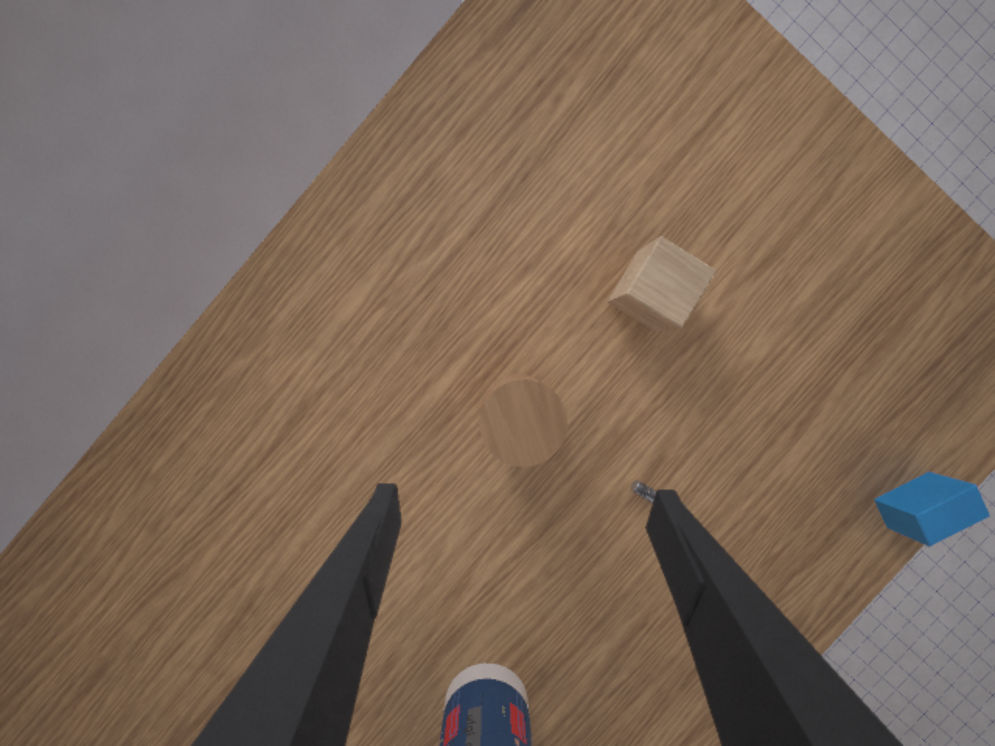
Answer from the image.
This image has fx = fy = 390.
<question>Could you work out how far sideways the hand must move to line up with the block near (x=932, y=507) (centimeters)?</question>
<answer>right: 30.1</answer>
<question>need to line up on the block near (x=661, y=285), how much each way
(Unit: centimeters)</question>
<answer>right: 9.8, then up: 1.6</answer>
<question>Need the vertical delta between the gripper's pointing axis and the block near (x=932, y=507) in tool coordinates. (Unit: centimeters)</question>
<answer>down: 13.0</answer>
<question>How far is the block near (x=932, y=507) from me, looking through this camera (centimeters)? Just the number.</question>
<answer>28.1</answer>
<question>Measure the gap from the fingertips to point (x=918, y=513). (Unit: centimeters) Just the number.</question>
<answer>34.2</answer>
